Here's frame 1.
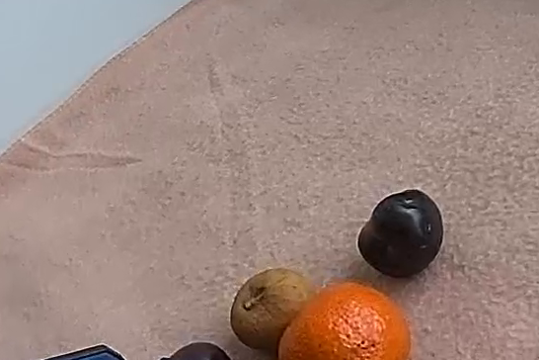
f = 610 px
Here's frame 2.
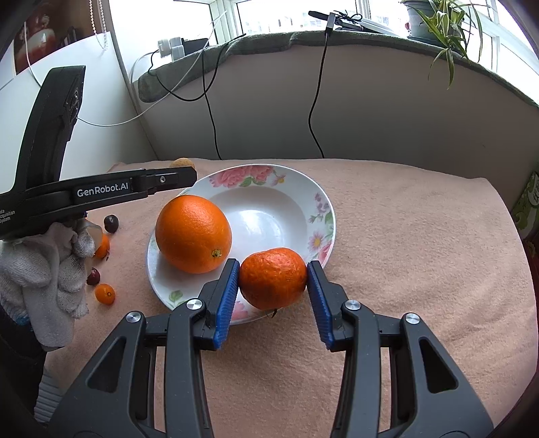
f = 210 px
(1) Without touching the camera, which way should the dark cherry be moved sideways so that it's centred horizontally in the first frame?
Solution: left
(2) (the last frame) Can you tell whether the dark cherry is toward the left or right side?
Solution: left
